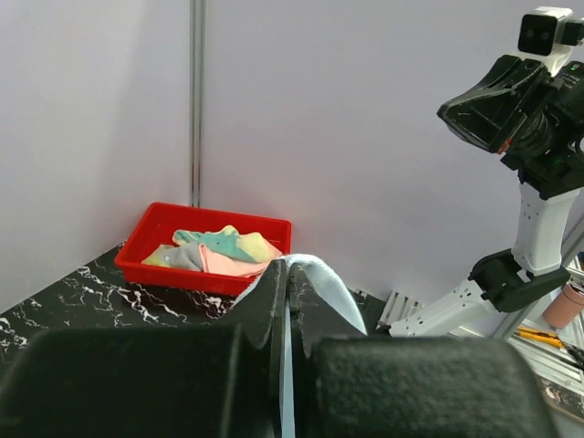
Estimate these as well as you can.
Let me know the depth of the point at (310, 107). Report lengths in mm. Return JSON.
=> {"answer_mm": 938}
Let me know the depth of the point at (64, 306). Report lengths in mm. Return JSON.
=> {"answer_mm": 828}
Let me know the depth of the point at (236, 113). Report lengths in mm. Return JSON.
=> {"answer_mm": 1042}
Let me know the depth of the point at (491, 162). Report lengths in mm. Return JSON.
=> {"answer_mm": 805}
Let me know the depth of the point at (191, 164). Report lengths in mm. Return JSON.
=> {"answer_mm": 1188}
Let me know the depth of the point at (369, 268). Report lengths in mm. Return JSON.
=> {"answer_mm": 1067}
